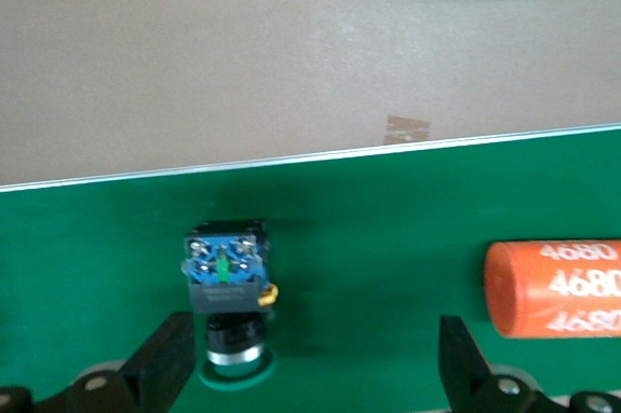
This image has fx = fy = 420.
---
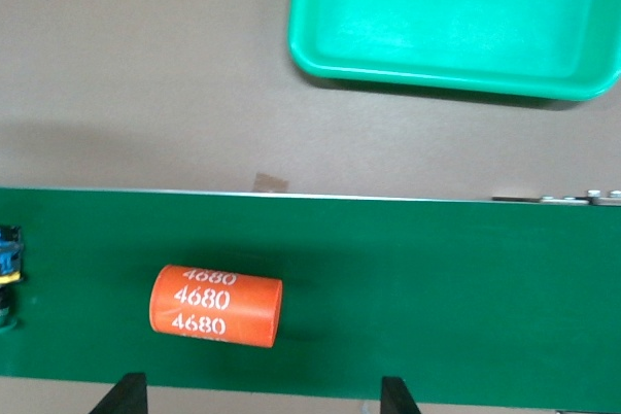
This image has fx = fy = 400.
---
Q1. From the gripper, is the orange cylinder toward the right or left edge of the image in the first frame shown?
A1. right

